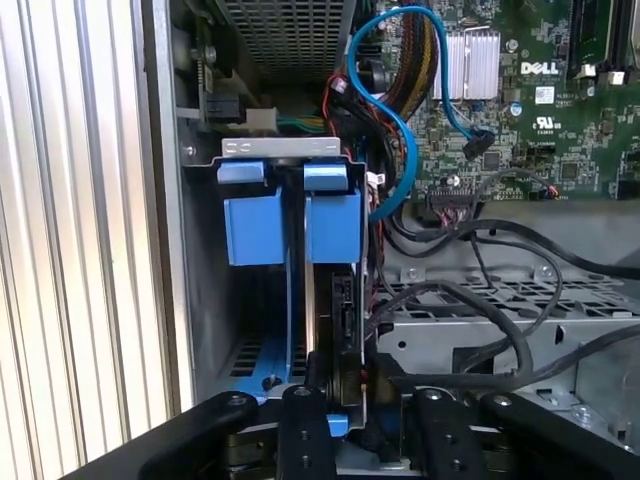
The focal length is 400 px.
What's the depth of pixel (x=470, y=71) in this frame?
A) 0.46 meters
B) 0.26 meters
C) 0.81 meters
B
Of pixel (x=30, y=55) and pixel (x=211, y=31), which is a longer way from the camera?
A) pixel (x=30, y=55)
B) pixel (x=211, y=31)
A
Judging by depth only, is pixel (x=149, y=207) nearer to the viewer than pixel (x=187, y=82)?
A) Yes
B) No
B
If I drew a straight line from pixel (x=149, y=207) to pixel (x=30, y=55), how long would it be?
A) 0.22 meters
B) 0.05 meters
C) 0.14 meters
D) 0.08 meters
C
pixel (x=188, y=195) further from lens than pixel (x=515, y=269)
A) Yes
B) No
B
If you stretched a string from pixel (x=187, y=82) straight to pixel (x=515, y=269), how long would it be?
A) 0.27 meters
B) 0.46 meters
A
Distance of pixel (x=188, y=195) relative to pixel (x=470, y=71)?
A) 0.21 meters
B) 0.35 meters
A
